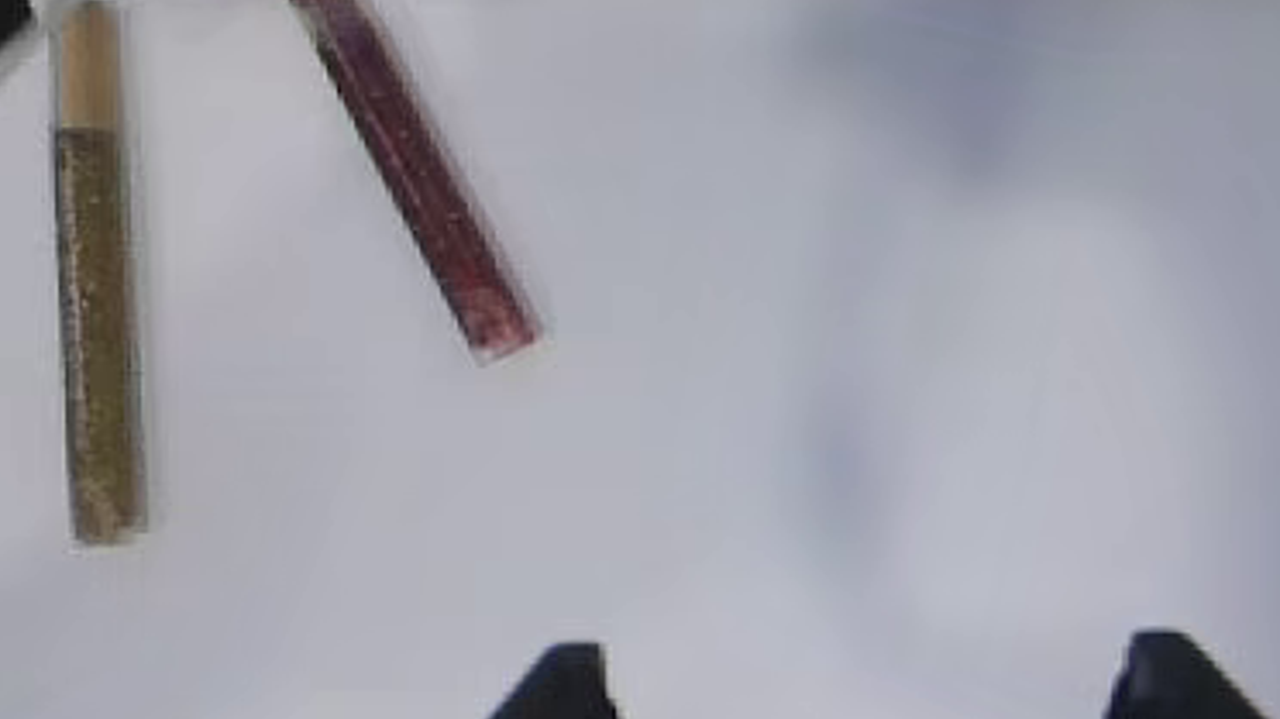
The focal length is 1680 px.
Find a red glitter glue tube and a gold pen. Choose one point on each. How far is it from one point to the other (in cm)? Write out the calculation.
Red glitter glue tube: at (428, 190), depth ≈ 38.8 cm
Gold pen: at (91, 94), depth ≈ 40.2 cm
Gap in the image plane ≈ 8.6 cm
Depth gap = 40.2 − 38.8 = 1.4 cm
Straight-line distance = √(gap in the image plane² + depth gap²) = √(8.6² + 1.4²) = 8.7 cm
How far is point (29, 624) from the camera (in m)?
0.41
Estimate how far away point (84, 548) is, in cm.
40.5
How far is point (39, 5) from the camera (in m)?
0.41
